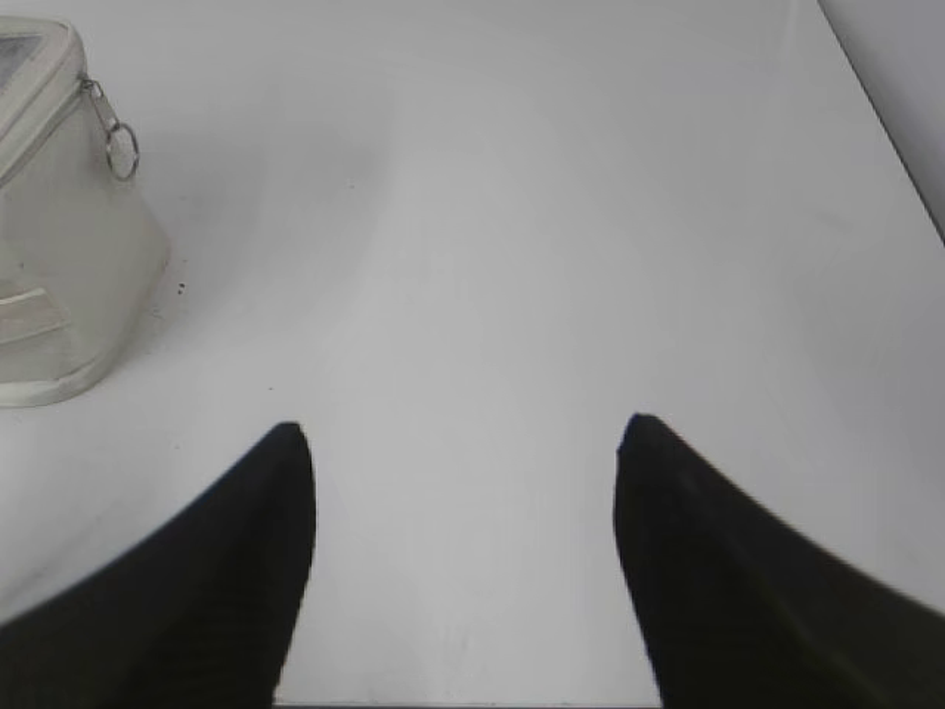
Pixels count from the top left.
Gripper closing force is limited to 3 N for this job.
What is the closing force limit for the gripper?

3 N

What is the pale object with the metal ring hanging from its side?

A fabric bag or pouch

For alignment with the bag at [67, 266], what lateral step should the arm take?

left: 17.3 cm

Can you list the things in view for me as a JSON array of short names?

["pale bag with a zipper ring", "white surface", "two dark gripper fingers"]

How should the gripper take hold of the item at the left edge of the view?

Close gently on its upper rim and lift slowly, since its sides look soft and could fold.

